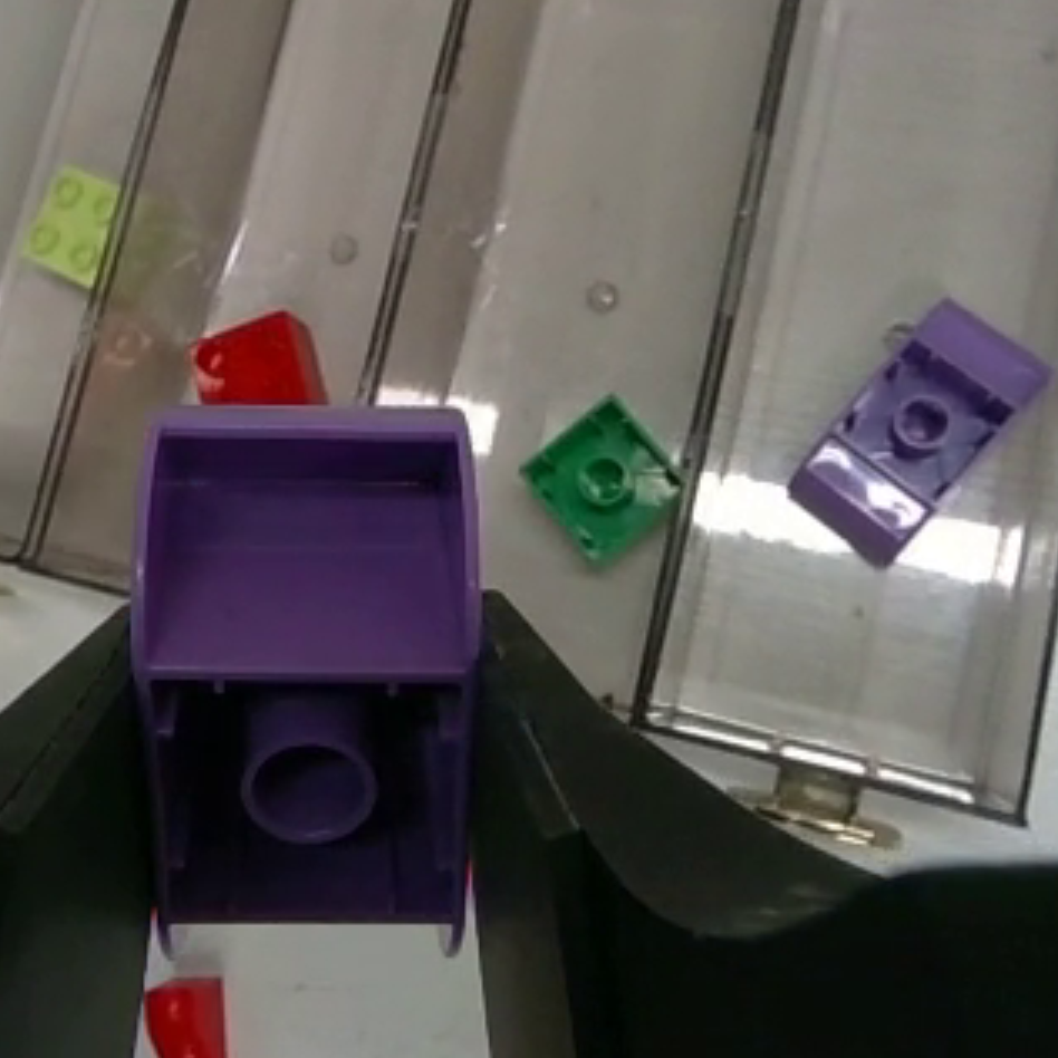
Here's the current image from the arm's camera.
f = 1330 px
Scanning the image like a line of English text, which would you come to first, the purple brick @ <882, 470> or the green lego brick @ <600, 477>?
the green lego brick

To approach the green lego brick @ <600, 477> from the side facing the purple brick @ <882, 470>, do I come in from the right or left, in the camera view?
right

